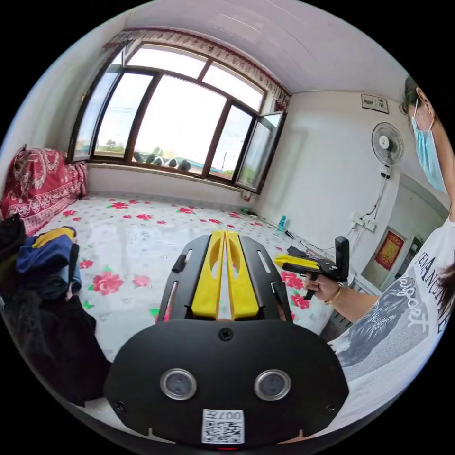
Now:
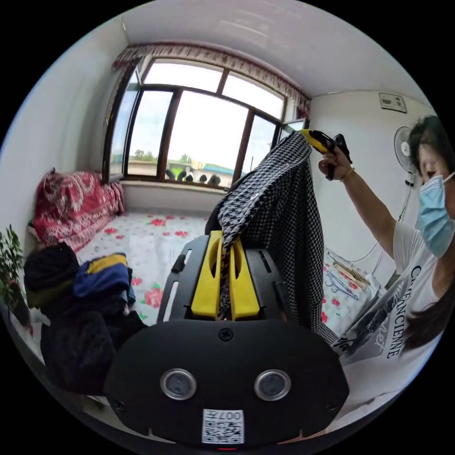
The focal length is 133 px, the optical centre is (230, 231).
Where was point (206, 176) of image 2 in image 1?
[176, 161]
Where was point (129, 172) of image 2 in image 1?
[95, 153]
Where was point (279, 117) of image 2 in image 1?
[257, 109]
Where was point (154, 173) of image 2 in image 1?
[122, 155]
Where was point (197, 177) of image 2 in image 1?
[166, 162]
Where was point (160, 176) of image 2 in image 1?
[127, 158]
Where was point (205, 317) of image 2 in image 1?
on the gripper
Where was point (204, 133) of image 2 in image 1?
[178, 117]
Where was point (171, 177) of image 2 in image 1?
[139, 160]
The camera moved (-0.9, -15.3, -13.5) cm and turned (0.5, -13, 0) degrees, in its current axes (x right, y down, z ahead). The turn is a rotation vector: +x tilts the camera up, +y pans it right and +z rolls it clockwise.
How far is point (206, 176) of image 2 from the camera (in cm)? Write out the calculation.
Match in image 1: (176, 161)
Lens distortion: too large to triangulate
Estimated depth: about 210.2 cm
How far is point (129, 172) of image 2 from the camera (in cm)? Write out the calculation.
Match in image 1: (95, 153)
Lens distortion: too large to triangulate
Estimated depth: about 165.3 cm
